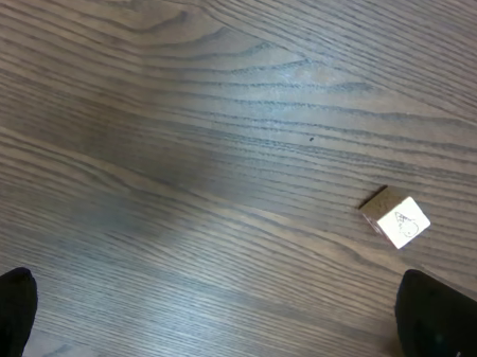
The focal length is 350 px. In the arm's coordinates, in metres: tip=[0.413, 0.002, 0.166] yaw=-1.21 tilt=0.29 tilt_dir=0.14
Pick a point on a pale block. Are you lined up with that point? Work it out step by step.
Pale block: pixel (398, 219)
Where the gripper would land: (195, 172)
Error right in the picture ≈ 0.146 m
Error up in the picture ≈ -0.029 m
Picture right, in the arm's axes = (cos(yaw), sin(yaw)) = (cos(-1.21), sin(-1.21)) = (0.353, -0.936)
Picture up, in the arm's axes = (-sin(yaw), cos(yaw)) = (0.936, 0.353)
Move = error right · picture right + error up · picture up = 0.146 · (0.353, -0.936) + (-0.029) · (0.936, 0.353) = (0.024, -0.147) m
Goal = tip + move = (0.413, 0.002) + (0.024, -0.147) = (0.437, -0.145) m
Distance to move = √(0.024² + (-0.147)²) = 0.149 m
Lined up (within 0.02 m)? 0.149 ≥ 0.02, so no
